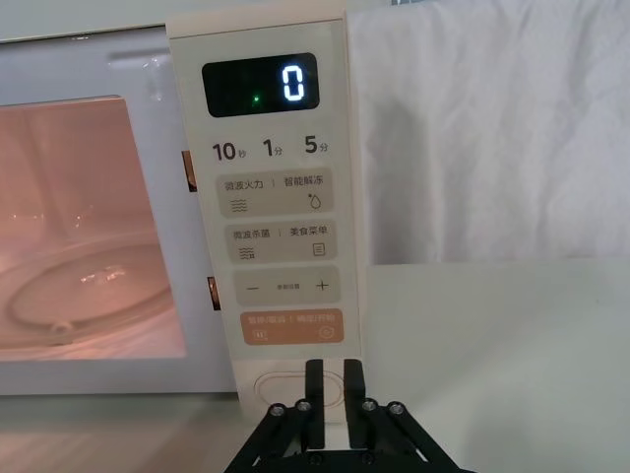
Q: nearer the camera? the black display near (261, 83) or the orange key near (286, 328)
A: the black display
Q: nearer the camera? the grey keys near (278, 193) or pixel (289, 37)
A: pixel (289, 37)
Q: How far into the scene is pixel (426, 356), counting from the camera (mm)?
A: 324 mm
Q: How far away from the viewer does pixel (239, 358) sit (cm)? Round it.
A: 23 cm
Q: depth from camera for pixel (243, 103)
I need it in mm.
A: 180 mm
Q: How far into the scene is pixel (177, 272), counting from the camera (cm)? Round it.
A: 22 cm
